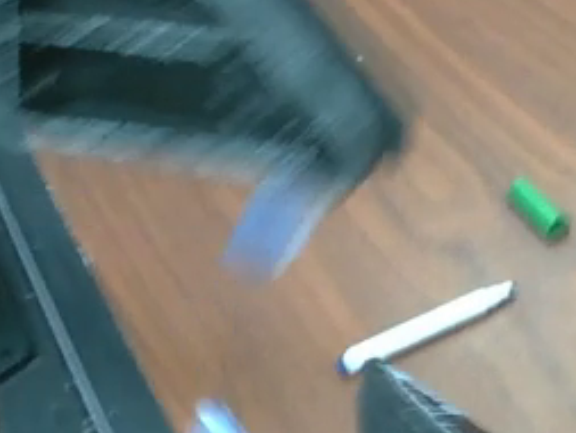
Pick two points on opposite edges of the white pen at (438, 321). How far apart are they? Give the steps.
True span ≈ 8.6 cm
Edges: (337, 367), (514, 288)
Apparent span = √((514 - 337)² + (367 - 288)²) = 194 px
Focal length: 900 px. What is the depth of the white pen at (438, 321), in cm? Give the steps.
Depth = focal length × true span / apparent span = 900 × 8.6 / 194 = 39.9 cm
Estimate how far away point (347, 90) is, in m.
0.170
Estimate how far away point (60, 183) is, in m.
0.561
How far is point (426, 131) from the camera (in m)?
0.462
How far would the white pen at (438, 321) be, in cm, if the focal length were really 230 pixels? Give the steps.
Depth = focal length × true span / apparent span = 230 × 8.6 / 194 = 10.2 cm
